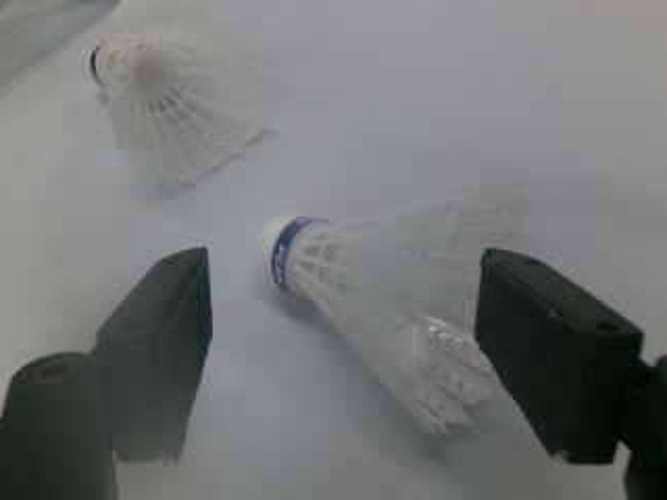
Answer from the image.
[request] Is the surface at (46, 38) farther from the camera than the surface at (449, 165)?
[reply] yes
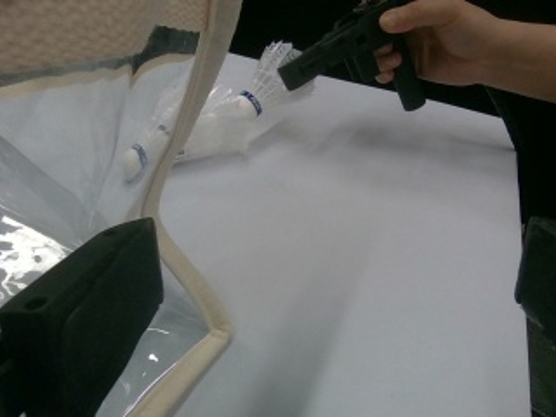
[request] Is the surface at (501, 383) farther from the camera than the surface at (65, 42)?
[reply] yes
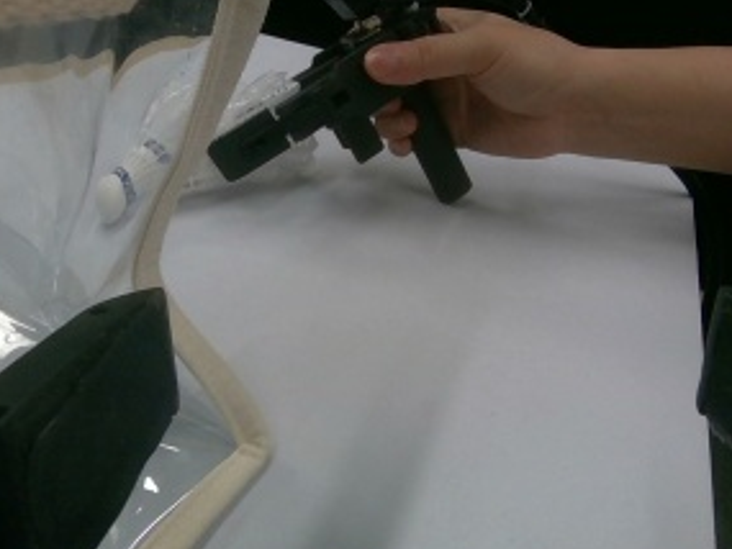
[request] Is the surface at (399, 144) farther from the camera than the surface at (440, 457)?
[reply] yes
